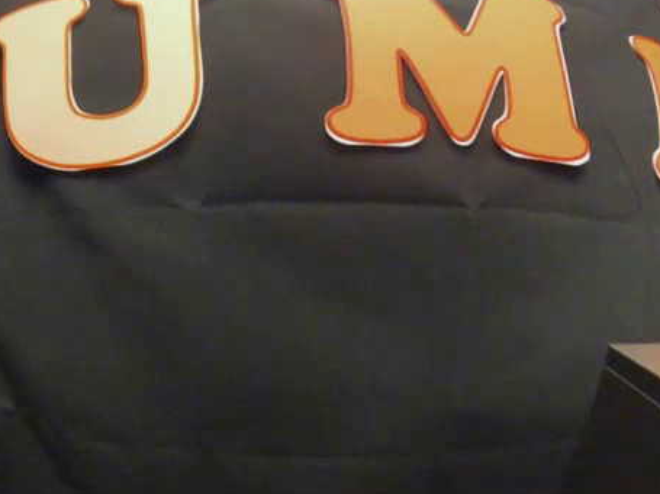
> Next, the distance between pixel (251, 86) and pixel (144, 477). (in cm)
That's roughly 64.4 centimetres.
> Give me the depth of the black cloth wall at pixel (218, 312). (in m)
The depth is 0.568 metres.
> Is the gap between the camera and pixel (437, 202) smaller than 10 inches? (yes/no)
no
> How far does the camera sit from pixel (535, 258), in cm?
60.0 centimetres, roughly.
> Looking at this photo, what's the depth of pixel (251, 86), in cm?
Estimated at 54.5 centimetres.
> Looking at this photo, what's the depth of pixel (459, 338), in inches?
Roughly 23.7 inches from the viewpoint.
